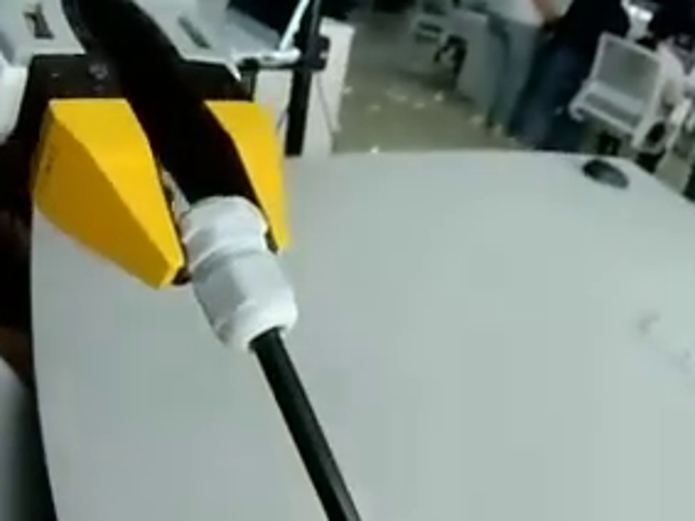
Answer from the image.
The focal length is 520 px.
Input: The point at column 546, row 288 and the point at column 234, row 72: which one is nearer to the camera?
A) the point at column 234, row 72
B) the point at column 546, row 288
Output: A)
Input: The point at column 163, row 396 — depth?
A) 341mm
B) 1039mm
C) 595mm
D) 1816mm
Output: A)
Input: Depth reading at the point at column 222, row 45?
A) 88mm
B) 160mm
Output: B)
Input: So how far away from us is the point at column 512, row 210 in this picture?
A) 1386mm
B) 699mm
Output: B)
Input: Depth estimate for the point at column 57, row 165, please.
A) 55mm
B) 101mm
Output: B)
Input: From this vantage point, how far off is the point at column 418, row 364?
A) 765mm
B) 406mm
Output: B)
